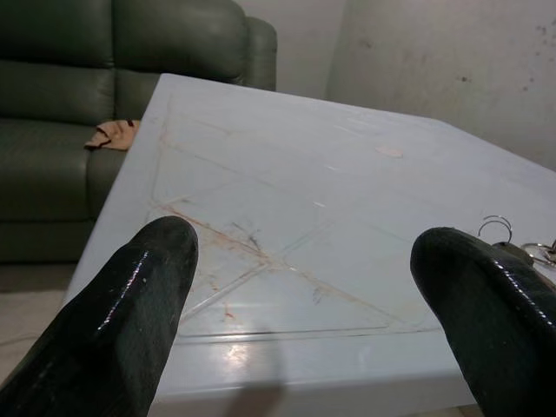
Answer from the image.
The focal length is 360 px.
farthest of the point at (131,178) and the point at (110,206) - The point at (131,178)
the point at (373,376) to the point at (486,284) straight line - 5.4in
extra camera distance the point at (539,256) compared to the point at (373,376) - 5.8in
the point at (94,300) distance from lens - 2.5in
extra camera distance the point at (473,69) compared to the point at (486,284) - 37.4in
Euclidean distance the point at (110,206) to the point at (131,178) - 2.2in
